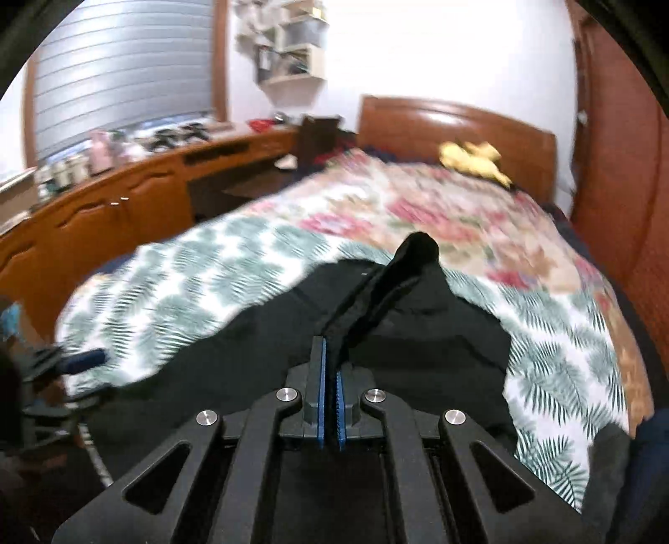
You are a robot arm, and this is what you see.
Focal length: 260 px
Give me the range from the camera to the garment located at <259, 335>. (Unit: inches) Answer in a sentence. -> The camera sees the garment located at <259, 335> at a depth of 14.9 in.
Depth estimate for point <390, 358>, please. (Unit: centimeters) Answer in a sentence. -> From the viewpoint of this photo, point <390, 358> is 34.1 cm away.
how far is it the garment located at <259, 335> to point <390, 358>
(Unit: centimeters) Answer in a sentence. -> In the real scene, the garment located at <259, 335> and point <390, 358> are separated by 19.7 cm, point to point.
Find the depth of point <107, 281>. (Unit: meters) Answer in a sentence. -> Point <107, 281> sits 0.502 m from the camera.
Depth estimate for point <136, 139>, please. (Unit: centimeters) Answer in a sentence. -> The z-distance from the camera to point <136, 139> is 111.5 cm.
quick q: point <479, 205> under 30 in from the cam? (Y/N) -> N
